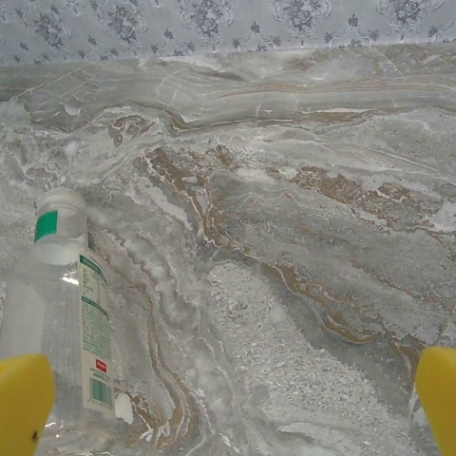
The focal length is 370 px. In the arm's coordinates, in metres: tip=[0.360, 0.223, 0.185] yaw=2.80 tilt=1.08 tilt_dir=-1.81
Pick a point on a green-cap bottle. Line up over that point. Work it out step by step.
Green-cap bottle: pixel (59, 305)
Spot straight below the gripper: (289, 441)
Offset right in the image ~ -0.137 m
Offset up in the image ~ 0.077 m
Image right, in the arm's axes = (cos(yaw), sin(yaw)) = (cos(2.80), sin(2.80)) = (-0.942, 0.335)
Image up, in the arm's axes = (-sin(yaw), cos(yaw)) = (-0.335, -0.942)
Move = offset right * image right + offset up * image up = -0.137 * (-0.942, 0.335) + 0.077 * (-0.335, -0.942) = (0.103, -0.118) m
New position = tip + move = (0.360, 0.223) + (0.103, -0.118) = (0.463, 0.105) m
Length of the move = sqrt(0.103**2 + (-0.118)**2) = 0.157 m
Lined up before moving (within 0.02 m)? 0.157 >= 0.02, so no
